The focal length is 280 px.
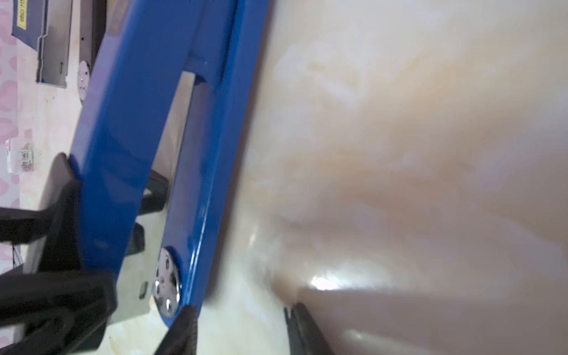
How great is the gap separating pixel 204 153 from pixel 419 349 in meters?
0.09

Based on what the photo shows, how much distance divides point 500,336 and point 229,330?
0.311 feet

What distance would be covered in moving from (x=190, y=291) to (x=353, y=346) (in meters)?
0.06

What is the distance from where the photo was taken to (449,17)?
0.07m

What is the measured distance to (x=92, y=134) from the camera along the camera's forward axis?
72 mm

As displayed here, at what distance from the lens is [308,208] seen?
0.10 m

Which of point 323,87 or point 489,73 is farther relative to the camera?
point 323,87

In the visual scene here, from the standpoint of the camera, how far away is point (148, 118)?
8.0cm

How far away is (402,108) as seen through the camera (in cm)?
7.8

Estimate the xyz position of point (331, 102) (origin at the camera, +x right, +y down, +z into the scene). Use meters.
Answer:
(0.014, -0.022, 0.089)

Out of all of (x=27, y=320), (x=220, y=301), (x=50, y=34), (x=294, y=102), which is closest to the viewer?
(x=27, y=320)

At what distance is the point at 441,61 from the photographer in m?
0.07

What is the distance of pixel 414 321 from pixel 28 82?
542 millimetres

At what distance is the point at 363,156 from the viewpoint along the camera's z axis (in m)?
0.09

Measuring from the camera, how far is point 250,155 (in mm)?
110

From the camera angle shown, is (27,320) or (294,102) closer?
(27,320)

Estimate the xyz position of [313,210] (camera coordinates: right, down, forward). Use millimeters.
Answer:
(9, 10, 96)

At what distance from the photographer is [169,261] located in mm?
115

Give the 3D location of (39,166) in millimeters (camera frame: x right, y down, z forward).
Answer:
(-346, -14, 347)

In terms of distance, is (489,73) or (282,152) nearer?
(489,73)

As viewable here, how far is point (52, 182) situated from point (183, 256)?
2.11 inches

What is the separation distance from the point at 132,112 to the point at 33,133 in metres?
0.44

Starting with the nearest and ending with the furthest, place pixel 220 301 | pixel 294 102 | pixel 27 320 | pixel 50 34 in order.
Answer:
pixel 27 320, pixel 294 102, pixel 220 301, pixel 50 34
